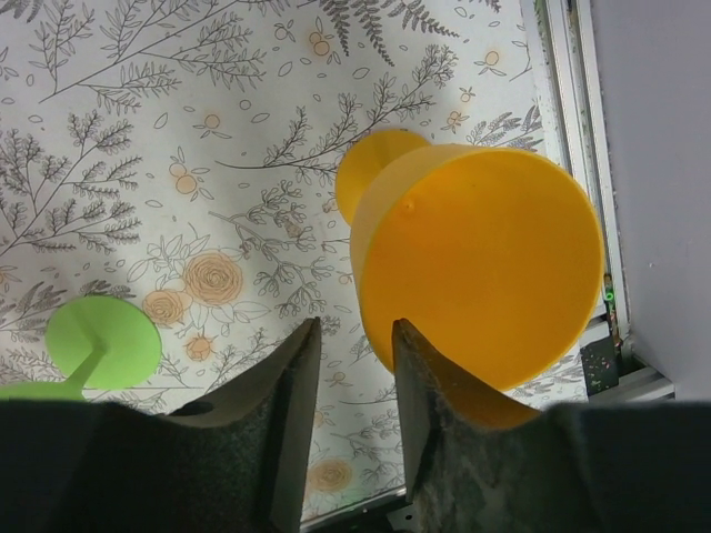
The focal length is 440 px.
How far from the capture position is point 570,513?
0.031m

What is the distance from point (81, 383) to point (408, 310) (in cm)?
19.5

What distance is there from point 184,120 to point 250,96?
0.042 metres

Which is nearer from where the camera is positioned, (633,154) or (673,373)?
(633,154)

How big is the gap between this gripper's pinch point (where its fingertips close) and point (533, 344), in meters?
0.065

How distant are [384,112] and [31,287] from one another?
0.839 ft

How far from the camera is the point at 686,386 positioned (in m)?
0.370

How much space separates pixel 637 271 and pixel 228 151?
348 mm

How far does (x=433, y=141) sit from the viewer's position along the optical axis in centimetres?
28.3

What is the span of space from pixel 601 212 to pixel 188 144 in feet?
1.085

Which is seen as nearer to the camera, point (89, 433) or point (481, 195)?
point (89, 433)

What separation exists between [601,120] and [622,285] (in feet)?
0.499

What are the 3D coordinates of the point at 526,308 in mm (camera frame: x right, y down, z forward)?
(64, 14, 167)

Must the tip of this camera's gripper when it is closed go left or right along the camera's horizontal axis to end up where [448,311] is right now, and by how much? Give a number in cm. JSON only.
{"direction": "right", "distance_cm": 3.8}

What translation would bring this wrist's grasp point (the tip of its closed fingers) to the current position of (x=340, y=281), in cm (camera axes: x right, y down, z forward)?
(-1.3, -1.2, 16.0)

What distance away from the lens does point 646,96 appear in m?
0.293

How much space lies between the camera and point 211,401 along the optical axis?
78 millimetres

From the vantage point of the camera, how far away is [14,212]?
26.4cm

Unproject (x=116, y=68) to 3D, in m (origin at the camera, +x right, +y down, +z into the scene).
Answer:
(-0.138, -0.116, 0.244)

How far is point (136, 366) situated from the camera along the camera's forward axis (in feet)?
1.013

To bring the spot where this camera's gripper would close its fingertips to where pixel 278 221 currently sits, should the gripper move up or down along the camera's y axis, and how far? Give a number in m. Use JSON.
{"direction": "up", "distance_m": 0.052}

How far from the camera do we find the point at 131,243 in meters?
0.280

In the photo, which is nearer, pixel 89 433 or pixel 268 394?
pixel 89 433

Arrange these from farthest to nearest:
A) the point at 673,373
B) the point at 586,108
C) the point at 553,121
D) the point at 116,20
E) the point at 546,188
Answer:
the point at 673,373
the point at 586,108
the point at 553,121
the point at 116,20
the point at 546,188

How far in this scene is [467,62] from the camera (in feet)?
0.881

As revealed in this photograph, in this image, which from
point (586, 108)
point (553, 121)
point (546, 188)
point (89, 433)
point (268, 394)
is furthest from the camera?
point (586, 108)

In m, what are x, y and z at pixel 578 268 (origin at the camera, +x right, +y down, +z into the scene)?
(0.077, -0.001, 0.152)
